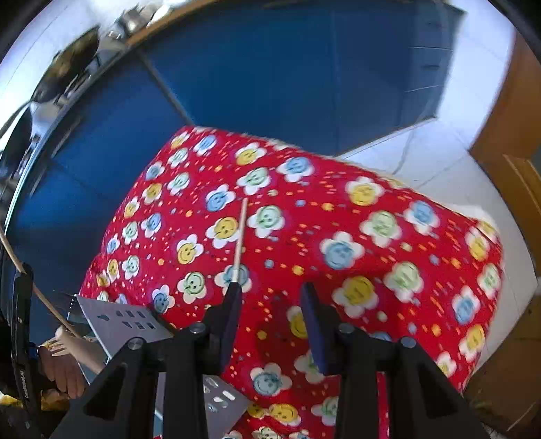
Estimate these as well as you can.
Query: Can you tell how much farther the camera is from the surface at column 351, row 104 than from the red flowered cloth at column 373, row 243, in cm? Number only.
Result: 48.4
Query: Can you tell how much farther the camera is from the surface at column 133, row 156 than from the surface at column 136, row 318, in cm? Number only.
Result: 32.3
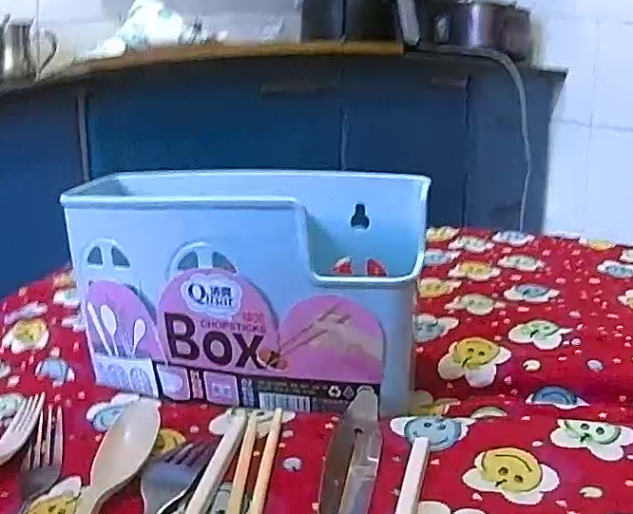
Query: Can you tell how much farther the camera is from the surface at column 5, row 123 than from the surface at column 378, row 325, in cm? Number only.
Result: 41.2
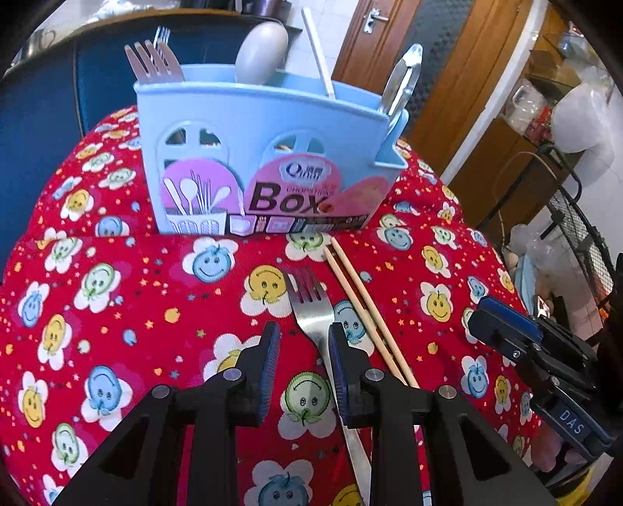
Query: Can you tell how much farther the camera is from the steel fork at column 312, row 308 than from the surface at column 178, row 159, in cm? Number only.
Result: 3.3
